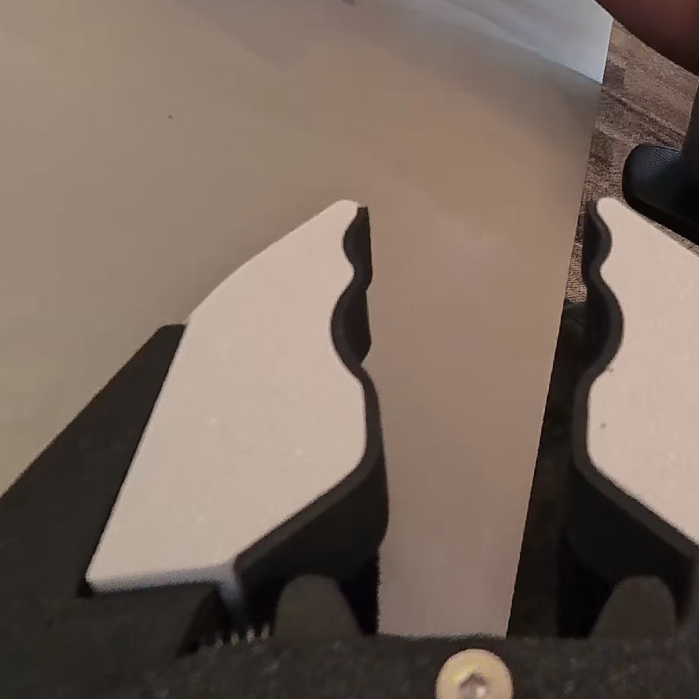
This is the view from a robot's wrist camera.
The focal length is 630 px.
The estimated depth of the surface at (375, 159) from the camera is 28.8 centimetres.
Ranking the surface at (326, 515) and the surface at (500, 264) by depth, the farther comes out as the surface at (500, 264).
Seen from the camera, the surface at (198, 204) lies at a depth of 25.0 centimetres.
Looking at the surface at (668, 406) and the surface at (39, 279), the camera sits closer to the surface at (668, 406).
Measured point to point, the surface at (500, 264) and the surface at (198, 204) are 12.7 centimetres apart.
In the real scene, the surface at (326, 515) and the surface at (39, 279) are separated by 17.9 centimetres, point to point.
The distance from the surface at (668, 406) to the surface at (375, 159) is 23.7 centimetres.
